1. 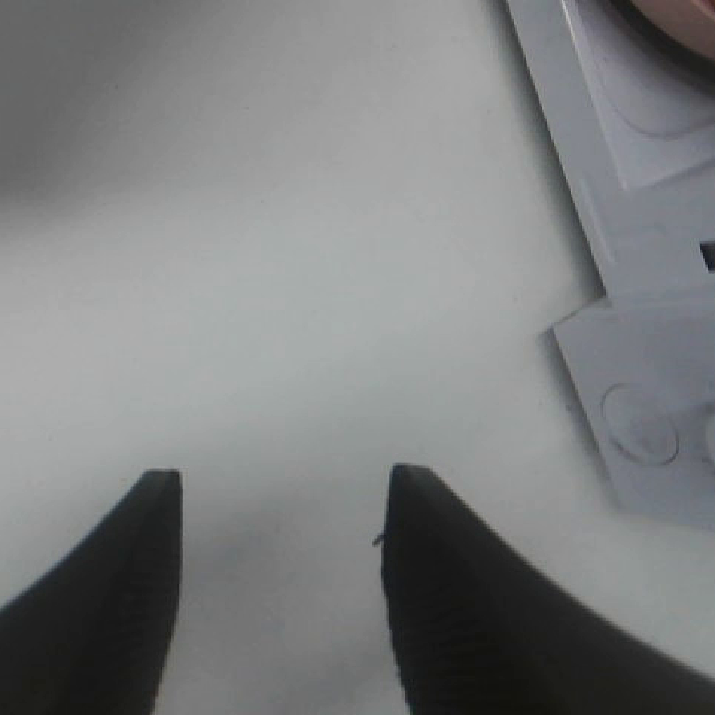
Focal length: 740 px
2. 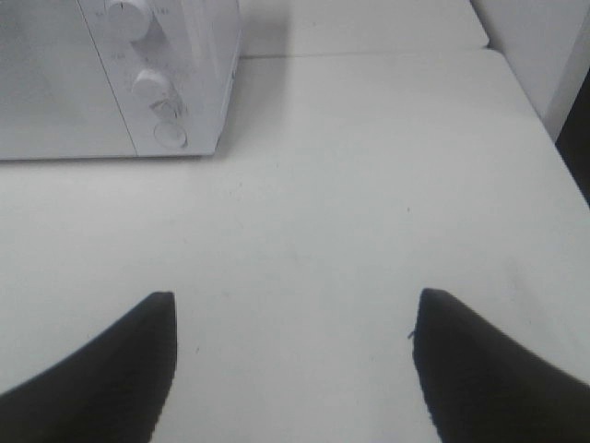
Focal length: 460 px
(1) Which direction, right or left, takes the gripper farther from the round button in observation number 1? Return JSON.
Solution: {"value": "left"}
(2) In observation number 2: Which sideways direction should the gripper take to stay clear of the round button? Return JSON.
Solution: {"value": "right"}
